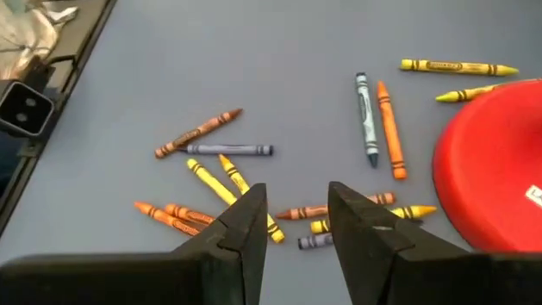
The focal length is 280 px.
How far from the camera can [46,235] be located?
0.833ft

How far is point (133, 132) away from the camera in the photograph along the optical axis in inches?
11.17

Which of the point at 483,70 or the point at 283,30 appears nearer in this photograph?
the point at 483,70

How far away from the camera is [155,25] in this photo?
34.6cm

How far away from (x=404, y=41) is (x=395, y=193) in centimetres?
15.2

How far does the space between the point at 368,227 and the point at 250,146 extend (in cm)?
18.3

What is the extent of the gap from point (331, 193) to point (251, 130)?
168 mm

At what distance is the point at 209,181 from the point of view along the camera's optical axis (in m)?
0.24

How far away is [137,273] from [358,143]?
22.2cm

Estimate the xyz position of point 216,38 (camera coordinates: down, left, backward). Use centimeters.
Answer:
(-12.9, 6.1, -31.7)

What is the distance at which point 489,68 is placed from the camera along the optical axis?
0.775 ft

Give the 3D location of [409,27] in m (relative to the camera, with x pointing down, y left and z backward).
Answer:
(-0.123, -0.136, -0.275)

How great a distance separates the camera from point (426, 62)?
24.8 centimetres

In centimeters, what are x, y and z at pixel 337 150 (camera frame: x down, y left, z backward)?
(-0.2, -5.6, -23.8)

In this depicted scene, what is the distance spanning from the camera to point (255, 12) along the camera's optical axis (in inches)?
12.69

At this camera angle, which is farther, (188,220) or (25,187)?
(25,187)

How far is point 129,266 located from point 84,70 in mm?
382

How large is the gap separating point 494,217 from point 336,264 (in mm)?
105

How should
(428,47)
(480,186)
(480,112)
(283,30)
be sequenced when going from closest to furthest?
1. (480,186)
2. (480,112)
3. (428,47)
4. (283,30)

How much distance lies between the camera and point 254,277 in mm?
79

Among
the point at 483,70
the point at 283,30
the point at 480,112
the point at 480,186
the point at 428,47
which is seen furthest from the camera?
the point at 283,30

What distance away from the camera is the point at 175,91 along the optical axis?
29.6cm

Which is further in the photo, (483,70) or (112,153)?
(112,153)
